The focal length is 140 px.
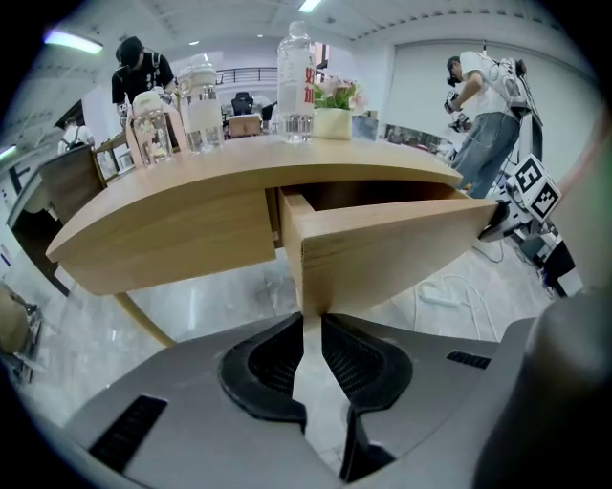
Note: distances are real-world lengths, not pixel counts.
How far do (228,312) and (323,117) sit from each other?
644 millimetres

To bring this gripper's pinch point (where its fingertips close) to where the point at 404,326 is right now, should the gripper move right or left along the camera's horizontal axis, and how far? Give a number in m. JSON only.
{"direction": "right", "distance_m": 0.316}

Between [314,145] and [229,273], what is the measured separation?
559mm

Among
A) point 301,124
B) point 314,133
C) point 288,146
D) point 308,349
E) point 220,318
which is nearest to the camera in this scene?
point 288,146

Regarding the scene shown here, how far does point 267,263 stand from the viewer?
1.952 ft

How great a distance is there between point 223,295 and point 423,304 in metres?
0.77

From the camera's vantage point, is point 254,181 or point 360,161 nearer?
point 254,181

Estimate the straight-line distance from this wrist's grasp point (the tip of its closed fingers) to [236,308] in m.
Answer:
0.46

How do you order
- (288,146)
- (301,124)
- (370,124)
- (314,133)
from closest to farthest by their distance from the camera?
(288,146) < (301,124) < (314,133) < (370,124)

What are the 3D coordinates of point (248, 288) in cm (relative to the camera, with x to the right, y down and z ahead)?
(-22.9, 17.1, 50.2)

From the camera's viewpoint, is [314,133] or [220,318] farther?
[220,318]

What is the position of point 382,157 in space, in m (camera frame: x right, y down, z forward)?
(0.089, -0.107, 0.153)

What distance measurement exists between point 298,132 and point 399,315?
1.976ft

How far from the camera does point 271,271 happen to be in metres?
0.56

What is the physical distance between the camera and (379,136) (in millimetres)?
2457

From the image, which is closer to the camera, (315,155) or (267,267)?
(315,155)

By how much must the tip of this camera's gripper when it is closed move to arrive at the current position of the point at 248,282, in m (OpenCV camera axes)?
(-0.245, 0.098, 0.415)

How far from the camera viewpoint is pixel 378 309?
17.95 inches

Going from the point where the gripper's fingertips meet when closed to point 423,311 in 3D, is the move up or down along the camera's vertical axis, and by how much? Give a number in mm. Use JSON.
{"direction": "down", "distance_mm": 208}

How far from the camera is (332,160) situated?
108 millimetres

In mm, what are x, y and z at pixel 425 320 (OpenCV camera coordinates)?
(424, 285, 410)

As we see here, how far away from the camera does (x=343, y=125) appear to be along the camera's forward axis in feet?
0.95

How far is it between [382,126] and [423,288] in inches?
129.98

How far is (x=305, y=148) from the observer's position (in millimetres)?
161

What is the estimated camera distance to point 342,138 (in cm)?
31.2

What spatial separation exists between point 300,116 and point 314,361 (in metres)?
0.56

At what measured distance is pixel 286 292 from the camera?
50.2cm
